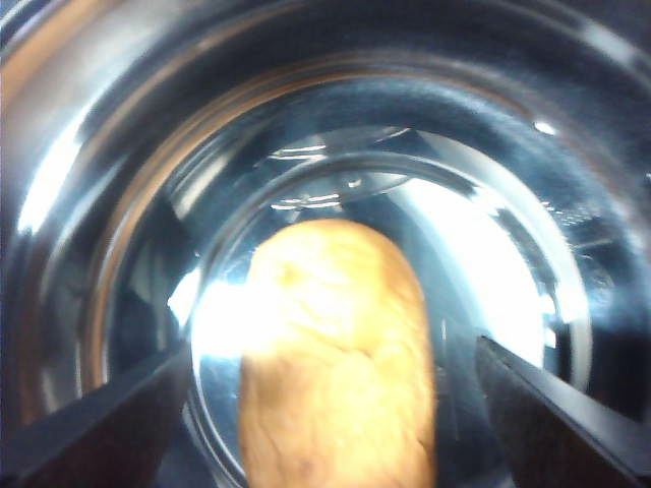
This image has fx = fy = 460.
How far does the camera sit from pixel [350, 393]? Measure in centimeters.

I'd estimate 10.0 cm.

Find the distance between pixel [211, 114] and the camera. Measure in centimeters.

Depth: 13.4 cm.

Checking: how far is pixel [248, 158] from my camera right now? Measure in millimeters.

That's 154 mm.

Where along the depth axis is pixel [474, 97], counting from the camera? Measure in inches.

It's about 5.3 in away.

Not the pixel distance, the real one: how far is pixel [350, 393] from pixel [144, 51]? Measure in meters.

Approximately 0.089 m.

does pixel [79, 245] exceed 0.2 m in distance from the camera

nope

